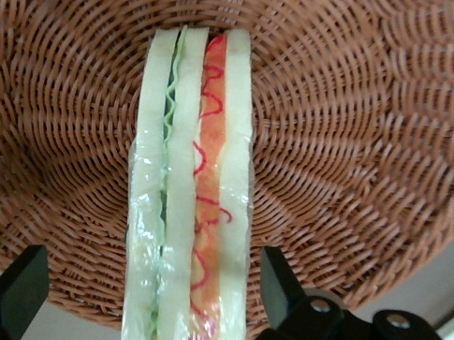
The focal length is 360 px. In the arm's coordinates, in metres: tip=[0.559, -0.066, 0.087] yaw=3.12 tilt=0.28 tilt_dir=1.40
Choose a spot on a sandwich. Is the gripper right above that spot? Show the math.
Sandwich: pixel (191, 197)
Spot straight below the gripper: (157, 251)
Error right in the image: about 0.015 m
Error up in the image: about 0.030 m
Image right, in the arm's axes = (cos(yaw), sin(yaw)) = (cos(3.12), sin(3.12)) = (-1.000, 0.022)
Image up, in the arm's axes = (-sin(yaw), cos(yaw)) = (-0.022, -1.000)
Move = error right * image right + error up * image up = 0.015 * (-1.000, 0.022) + 0.030 * (-0.022, -1.000) = (-0.016, -0.030) m
New position = tip + move = (0.559, -0.066) + (-0.016, -0.030) = (0.543, -0.096) m
Length of the move = sqrt((-0.016)^2 + (-0.030)^2) = 0.034 m
Lined up (within 0.02 m)? 0.034 >= 0.02, so no
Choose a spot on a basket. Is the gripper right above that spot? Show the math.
Basket: pixel (22, 93)
Spot straight below the gripper: (157, 251)
Error right in the image: about -0.086 m
Error up in the image: about 0.049 m
Image right, in the arm's axes = (cos(yaw), sin(yaw)) = (cos(3.12), sin(3.12)) = (-1.000, 0.022)
Image up, in the arm's axes = (-sin(yaw), cos(yaw)) = (-0.022, -1.000)
Move = error right * image right + error up * image up = -0.086 * (-1.000, 0.022) + 0.049 * (-0.022, -1.000) = (0.085, -0.051) m
New position = tip + move = (0.559, -0.066) + (0.085, -0.051) = (0.644, -0.117) m
Length of the move = sqrt(0.085^2 + (-0.051)^2) = 0.099 m
Lined up (within 0.02 m)? 0.099 >= 0.02, so no
